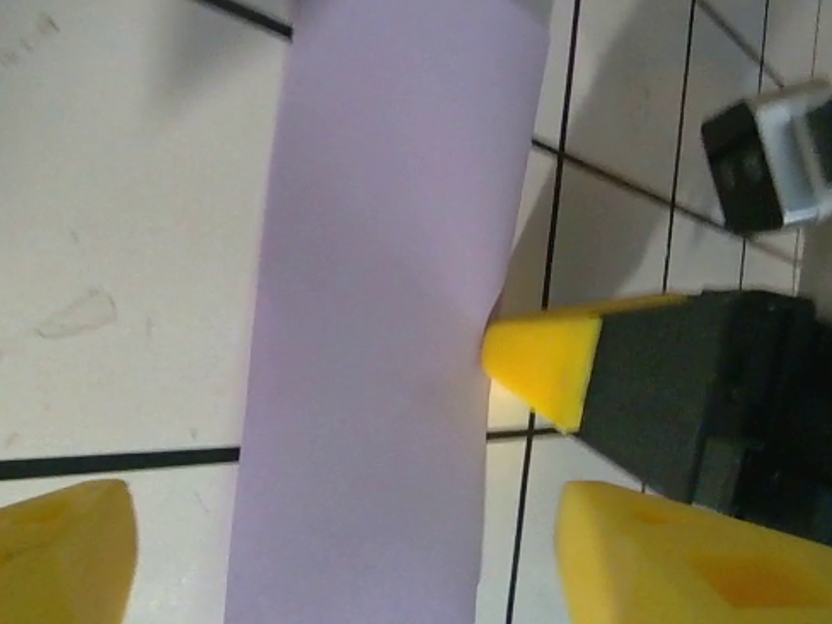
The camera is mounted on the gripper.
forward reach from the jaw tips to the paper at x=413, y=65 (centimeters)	13
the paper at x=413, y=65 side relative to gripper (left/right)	right
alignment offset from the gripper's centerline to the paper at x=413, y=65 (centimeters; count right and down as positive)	[2, -4]
